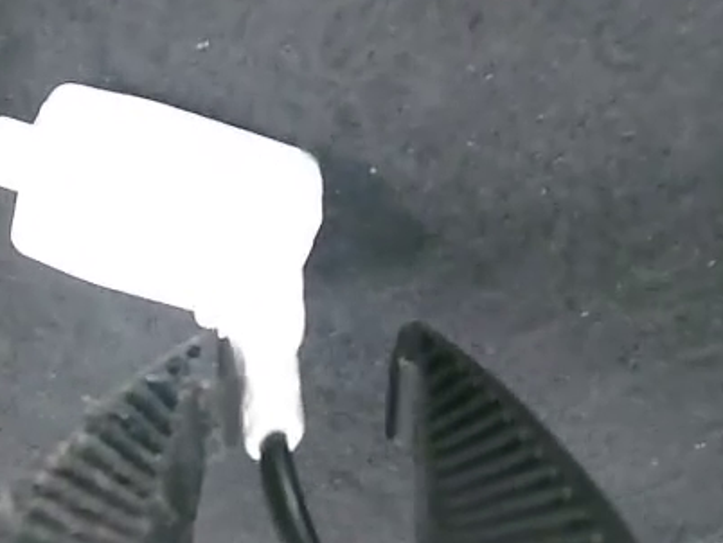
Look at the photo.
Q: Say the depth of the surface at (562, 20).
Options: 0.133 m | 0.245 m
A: 0.133 m
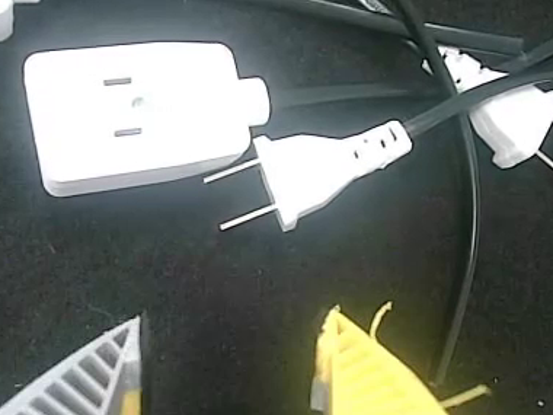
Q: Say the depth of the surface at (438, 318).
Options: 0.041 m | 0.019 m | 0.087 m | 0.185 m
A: 0.185 m
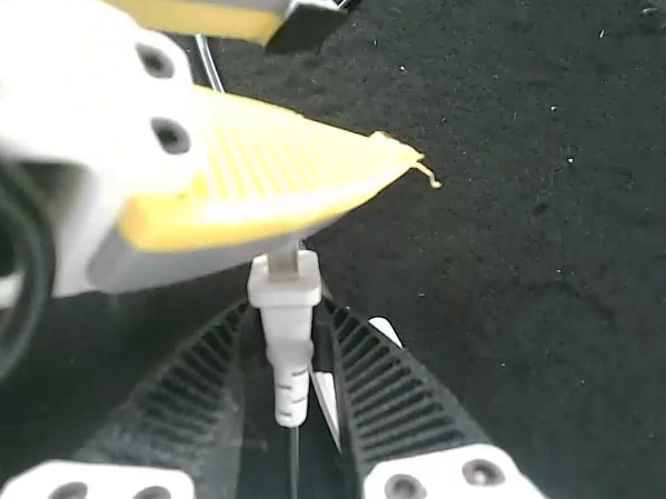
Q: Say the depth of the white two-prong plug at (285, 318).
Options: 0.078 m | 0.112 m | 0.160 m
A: 0.112 m
